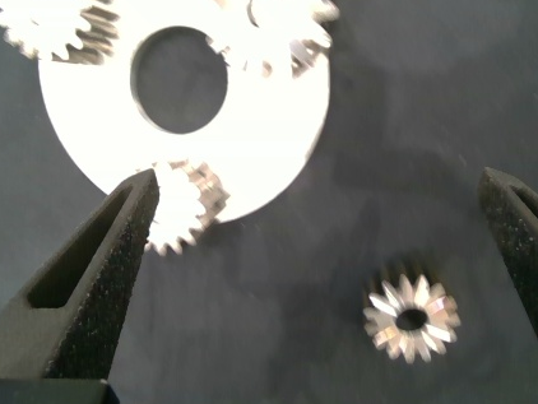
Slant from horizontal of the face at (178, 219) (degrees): 19°
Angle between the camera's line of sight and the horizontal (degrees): 73°
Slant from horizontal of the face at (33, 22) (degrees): 8°
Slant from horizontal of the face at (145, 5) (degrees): 5°
